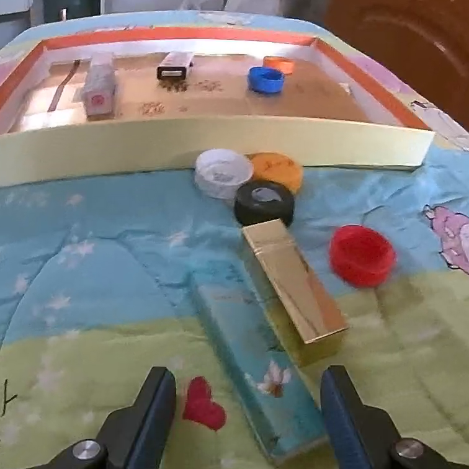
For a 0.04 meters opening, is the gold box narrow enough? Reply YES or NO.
YES
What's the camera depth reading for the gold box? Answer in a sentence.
It's 0.129 meters away.
